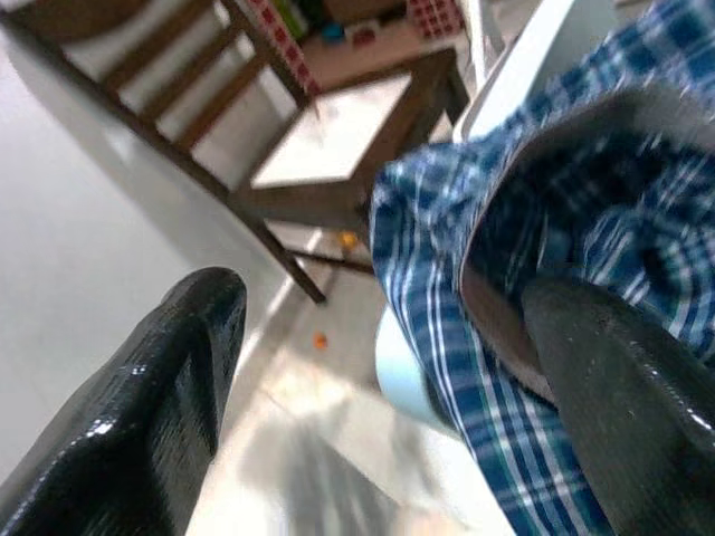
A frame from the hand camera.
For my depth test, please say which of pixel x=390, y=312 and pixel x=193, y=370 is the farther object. Pixel x=390, y=312
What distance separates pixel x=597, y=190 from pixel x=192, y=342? 17.7 centimetres
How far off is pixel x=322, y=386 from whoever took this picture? 107.2 centimetres
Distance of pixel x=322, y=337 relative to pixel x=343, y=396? 19.6 centimetres
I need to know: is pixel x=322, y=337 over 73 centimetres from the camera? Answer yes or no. Yes
